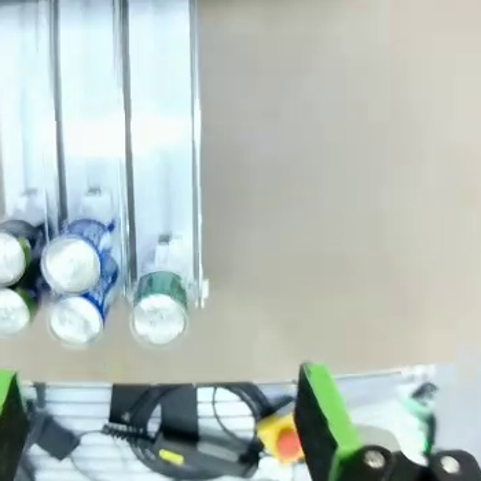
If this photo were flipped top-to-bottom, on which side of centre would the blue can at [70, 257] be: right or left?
left

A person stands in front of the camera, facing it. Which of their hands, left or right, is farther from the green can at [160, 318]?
left

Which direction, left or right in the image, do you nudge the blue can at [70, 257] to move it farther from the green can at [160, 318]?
left

